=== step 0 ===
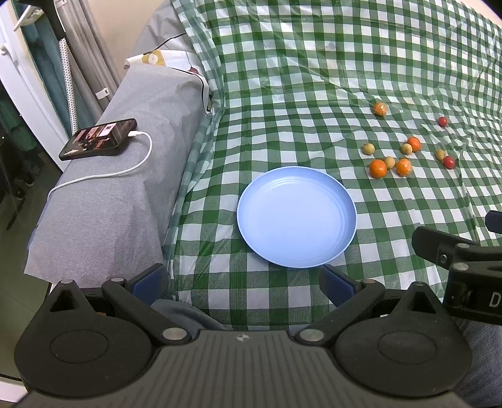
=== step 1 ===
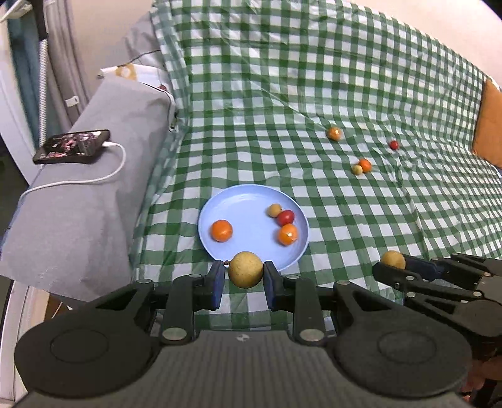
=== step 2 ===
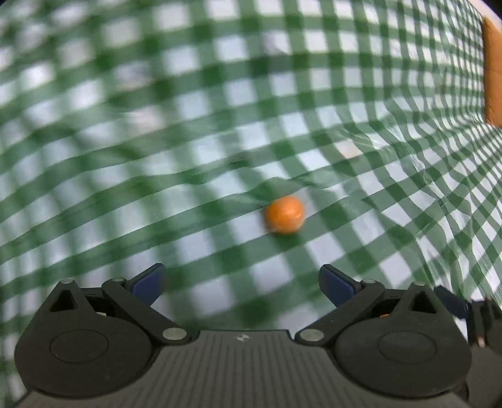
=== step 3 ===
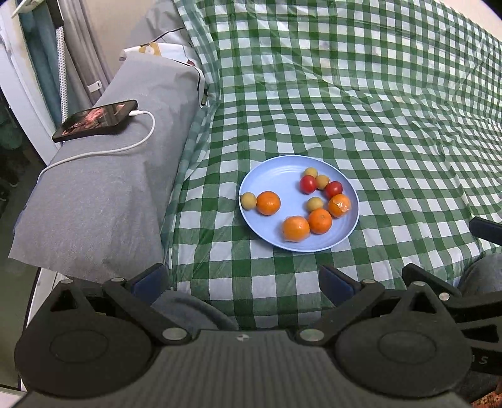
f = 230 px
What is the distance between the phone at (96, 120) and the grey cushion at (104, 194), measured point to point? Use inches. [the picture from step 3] Approx. 5.7 inches.
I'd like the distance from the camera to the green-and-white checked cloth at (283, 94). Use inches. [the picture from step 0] Approx. 23.4 inches.
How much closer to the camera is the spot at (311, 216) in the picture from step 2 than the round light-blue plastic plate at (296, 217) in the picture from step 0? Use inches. 5.4 inches.
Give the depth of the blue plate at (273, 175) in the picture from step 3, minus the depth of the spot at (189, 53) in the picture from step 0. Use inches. -4.6 inches.
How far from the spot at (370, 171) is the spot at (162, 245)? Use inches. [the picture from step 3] Approx. 16.2 inches.
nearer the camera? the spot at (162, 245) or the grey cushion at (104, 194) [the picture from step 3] The grey cushion at (104, 194).
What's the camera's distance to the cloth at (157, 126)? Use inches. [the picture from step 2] Approx. 9.7 inches.
